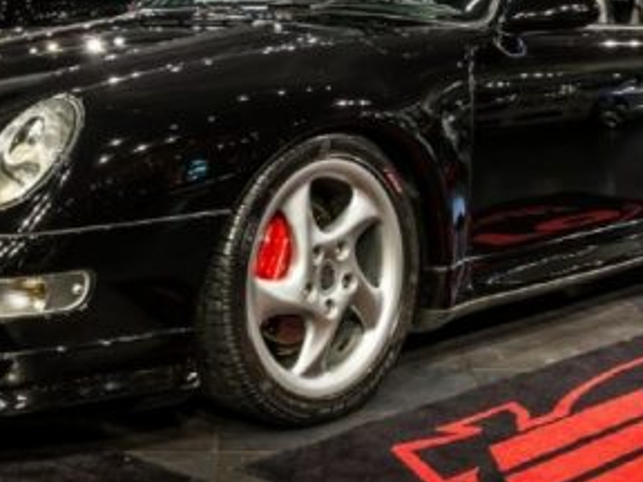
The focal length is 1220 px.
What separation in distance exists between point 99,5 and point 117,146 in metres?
6.47

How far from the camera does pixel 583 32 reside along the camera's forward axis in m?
3.39

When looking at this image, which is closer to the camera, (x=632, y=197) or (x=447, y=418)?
(x=447, y=418)

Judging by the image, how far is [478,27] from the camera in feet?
10.1

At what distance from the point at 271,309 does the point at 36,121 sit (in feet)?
2.12

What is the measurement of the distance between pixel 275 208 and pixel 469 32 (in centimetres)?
81

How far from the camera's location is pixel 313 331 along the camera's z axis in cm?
274

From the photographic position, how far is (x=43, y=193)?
2.24 meters

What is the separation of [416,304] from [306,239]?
0.47 metres

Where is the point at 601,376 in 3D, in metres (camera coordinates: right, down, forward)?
(0.71, 0.34, 3.18)

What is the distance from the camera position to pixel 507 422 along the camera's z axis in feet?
9.24

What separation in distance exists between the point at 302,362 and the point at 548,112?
97 cm

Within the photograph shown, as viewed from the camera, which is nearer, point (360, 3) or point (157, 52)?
point (157, 52)

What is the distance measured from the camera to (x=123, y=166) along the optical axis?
229 centimetres

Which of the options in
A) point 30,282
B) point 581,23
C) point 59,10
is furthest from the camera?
point 59,10

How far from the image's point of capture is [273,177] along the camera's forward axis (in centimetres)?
251

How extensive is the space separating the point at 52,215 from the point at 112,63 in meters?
0.51

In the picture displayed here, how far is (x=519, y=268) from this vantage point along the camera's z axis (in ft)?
10.5

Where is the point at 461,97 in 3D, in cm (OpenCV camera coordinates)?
(33, -34, 292)

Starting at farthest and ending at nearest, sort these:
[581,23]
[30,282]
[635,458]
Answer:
[581,23] > [635,458] > [30,282]

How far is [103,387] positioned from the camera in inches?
93.1

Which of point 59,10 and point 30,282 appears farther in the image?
point 59,10

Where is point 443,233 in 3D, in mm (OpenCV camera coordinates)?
(288, -20, 2933)
